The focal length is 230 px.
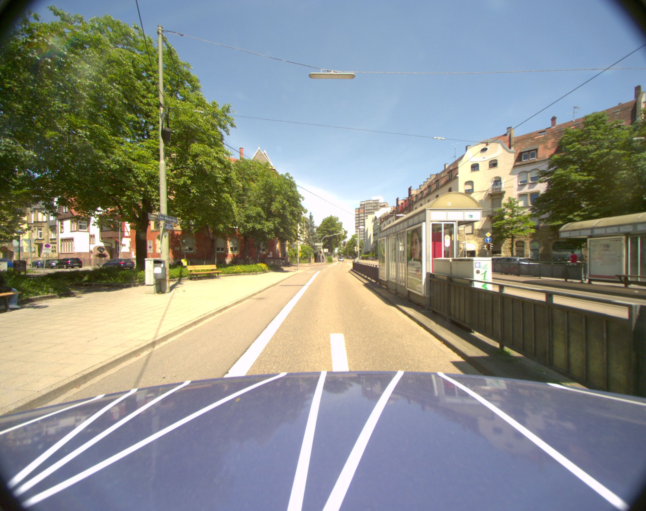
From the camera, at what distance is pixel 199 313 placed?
650 cm

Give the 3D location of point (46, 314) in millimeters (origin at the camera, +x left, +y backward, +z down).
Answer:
(7156, -5855, 1455)

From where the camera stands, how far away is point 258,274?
59.0 ft

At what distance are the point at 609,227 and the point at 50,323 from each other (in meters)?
17.9

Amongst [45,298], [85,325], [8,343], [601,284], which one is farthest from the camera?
[601,284]

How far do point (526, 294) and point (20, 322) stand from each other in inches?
630

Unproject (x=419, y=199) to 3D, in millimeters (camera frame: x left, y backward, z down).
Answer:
(-23683, -56359, -14498)

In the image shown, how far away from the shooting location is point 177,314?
20.9ft

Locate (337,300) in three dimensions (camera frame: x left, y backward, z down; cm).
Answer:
(-51, -856, 159)

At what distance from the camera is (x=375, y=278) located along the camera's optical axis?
11.9 metres

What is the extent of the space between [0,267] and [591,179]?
5166 centimetres

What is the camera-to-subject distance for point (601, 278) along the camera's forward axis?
10028mm

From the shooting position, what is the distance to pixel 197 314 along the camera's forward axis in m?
6.43

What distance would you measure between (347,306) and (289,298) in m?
2.70

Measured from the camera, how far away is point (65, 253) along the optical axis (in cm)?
4254

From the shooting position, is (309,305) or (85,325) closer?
(85,325)

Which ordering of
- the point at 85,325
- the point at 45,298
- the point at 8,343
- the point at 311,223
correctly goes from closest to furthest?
the point at 8,343 < the point at 85,325 < the point at 45,298 < the point at 311,223

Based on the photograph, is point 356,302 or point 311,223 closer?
point 356,302

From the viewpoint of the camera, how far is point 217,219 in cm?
1828

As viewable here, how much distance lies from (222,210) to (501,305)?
16.7 m

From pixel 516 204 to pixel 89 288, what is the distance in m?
47.7

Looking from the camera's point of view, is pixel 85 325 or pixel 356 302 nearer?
pixel 85 325

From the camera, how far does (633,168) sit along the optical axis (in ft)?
49.6
